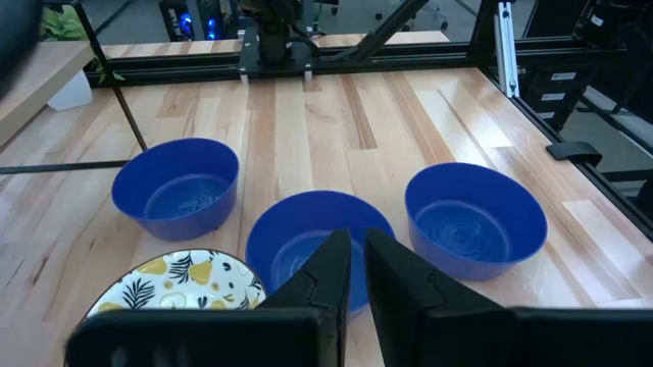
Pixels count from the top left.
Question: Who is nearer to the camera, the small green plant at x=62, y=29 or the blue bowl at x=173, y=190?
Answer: the blue bowl

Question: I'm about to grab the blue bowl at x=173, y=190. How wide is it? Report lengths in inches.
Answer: around 4.7 in

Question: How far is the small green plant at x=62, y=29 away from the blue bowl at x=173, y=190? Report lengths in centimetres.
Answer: around 29.7 cm

